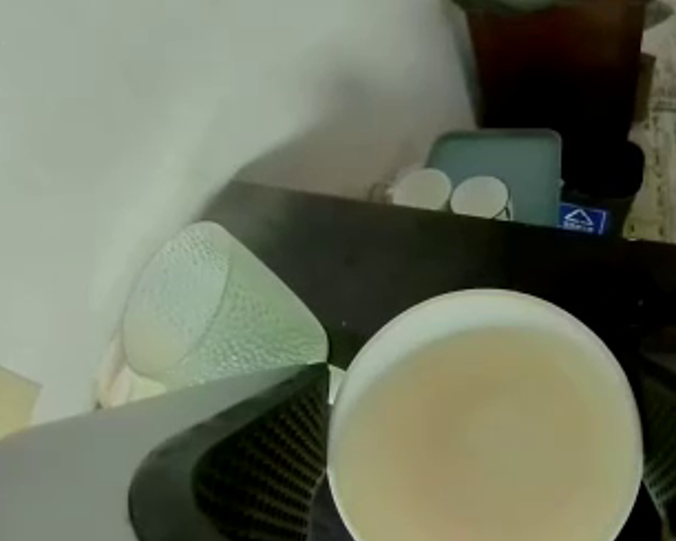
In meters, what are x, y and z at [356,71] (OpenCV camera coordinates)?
(0.012, -0.319, 0.494)

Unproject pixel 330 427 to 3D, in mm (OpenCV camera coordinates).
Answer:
(-4, 41, 91)

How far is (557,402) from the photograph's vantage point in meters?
0.07

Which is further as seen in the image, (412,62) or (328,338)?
(412,62)

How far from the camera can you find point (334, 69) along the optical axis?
461 millimetres

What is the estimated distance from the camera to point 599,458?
0.06 m

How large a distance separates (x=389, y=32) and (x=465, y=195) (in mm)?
374

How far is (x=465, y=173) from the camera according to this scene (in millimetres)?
507

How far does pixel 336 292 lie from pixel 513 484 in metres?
0.17

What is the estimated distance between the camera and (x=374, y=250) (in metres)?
0.24

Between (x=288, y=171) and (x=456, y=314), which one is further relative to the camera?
(x=288, y=171)

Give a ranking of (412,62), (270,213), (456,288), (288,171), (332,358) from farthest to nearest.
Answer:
1. (412,62)
2. (288,171)
3. (270,213)
4. (332,358)
5. (456,288)

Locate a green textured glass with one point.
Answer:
[219,301]

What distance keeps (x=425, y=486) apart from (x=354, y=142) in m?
0.52

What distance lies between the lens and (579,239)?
6.40 inches

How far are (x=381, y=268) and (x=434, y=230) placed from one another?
45 millimetres

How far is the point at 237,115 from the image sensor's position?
0.39 metres

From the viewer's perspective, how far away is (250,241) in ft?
1.03

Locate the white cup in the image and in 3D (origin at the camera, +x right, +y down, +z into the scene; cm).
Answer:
(484, 438), at (3.7, 4.9, 8.6)
